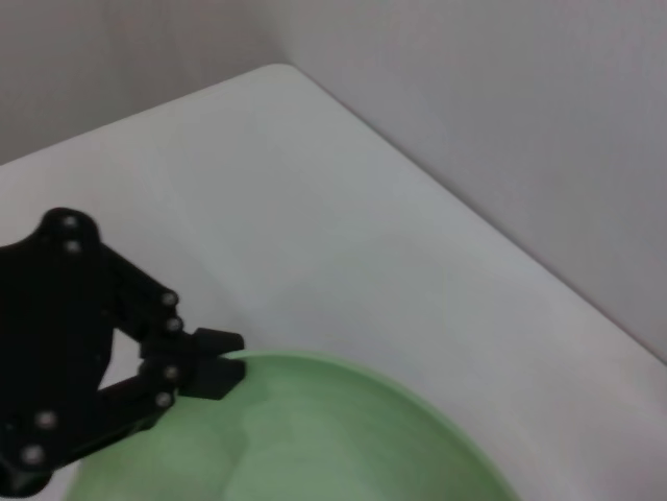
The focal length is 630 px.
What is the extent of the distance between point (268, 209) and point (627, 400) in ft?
1.085

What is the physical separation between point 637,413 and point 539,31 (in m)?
0.266

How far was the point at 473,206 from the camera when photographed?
0.575 m

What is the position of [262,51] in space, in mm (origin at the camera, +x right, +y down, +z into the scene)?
(-97, -247, 781)

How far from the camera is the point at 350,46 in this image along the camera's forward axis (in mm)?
621

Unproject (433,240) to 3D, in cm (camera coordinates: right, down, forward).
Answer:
(8.0, -1.0, 54.6)

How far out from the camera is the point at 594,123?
428mm

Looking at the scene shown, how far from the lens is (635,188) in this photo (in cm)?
42.5

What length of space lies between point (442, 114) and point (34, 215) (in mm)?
379

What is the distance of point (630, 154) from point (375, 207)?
22.6 cm

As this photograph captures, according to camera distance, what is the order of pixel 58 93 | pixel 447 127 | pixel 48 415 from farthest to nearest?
pixel 58 93
pixel 447 127
pixel 48 415

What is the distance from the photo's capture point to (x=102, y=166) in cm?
62.7

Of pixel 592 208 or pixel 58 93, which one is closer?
pixel 592 208

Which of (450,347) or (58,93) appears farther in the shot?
(58,93)

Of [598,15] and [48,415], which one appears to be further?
[598,15]

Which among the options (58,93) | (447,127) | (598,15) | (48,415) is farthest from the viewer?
(58,93)

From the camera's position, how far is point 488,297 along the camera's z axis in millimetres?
502

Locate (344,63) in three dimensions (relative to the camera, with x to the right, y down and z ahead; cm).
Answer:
(0.4, -19.2, 64.5)

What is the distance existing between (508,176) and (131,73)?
621mm

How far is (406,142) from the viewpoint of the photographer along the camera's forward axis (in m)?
0.618

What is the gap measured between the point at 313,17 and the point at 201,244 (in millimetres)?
268

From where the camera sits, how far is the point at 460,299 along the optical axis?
501mm

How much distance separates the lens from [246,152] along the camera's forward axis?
637 mm
